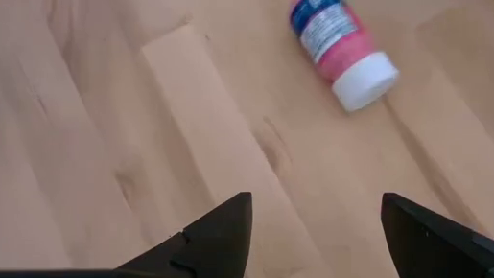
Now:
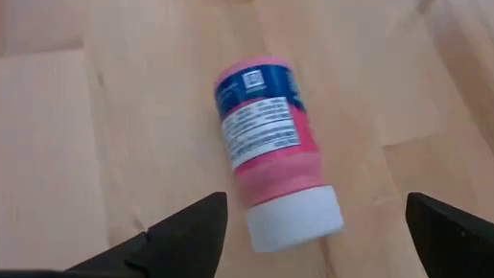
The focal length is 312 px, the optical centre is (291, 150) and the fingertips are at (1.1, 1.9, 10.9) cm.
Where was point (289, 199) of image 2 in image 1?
[358, 65]
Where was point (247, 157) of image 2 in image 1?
[325, 49]
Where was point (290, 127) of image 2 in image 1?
[347, 20]
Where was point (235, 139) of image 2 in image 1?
[314, 40]
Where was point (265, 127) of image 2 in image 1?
[331, 25]
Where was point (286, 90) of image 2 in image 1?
out of view
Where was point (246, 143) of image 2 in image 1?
[322, 40]
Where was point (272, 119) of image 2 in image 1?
[335, 18]
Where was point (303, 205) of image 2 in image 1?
[367, 65]
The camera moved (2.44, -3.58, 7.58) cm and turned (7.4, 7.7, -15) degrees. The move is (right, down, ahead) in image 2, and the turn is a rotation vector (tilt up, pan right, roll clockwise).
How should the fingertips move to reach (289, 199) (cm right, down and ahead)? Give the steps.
In image 1: (358, 65)
Lens distortion: small
With the camera's turn undone = (358, 65) rotated by (-7.4, -7.7, 15) degrees = (328, 122)
Shift in y = 122 − 199 = -77 px
Pixels from centre = 122 − 150 = -28 px
Depth = (focal length × move down − pixels from centre × move ahead) / shift = (312 × (-3.58) − (-28) × 7.58) / (-77) = (-1116.96 − (-212.24)) / (-77) = -904.72 / (-77) = 11.7 cm
Right of the camera = (x − centre x) × depth / focal length = (289 − 291) × 11.7 / 312 = -0.1 cm
Down from the camera = (y − centre y) × depth / focal length = (199 − 150) × 11.7 / 312 = 1.8 cm
From the fingertips = (right, down, depth) − fingertips = (-0.1, 1.8, 11.7) − (1.1, 1.9, 10.9) = (-1.2, -0.1, 0.8) cm
Would the fingertips close on that exact spot? maybe
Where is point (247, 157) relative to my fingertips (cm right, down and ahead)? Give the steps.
In image 1: (325, 49)
Lens distortion: small
With the camera's turn undone = (325, 49) rotated by (-7.4, -7.7, 15) degrees = (302, 99)
Shift in y = 99 − 157 = -58 px
Pixels from centre = 99 − 150 = -51 px
Depth = (focal length × move down − pixels from centre × move ahead) / shift = (312 × (-3.58) − (-51) × 7.58) / (-58) = (-1116.96 − (-386.58)) / (-58) = -730.38 / (-58) = 12.6 cm
Right of the camera = (x − centre x) × depth / focal length = (247 − 291) × 12.6 / 312 = -1.8 cm
Down from the camera = (y − centre y) × depth / focal length = (157 − 150) × 12.6 / 312 = 0.3 cm
From the fingertips = (right, down, depth) − fingertips = (-1.8, 0.3, 12.6) − (1.1, 1.9, 10.9) = (-2.9, -1.6, 1.7) cm
Would the fingertips close on that exact spot? no
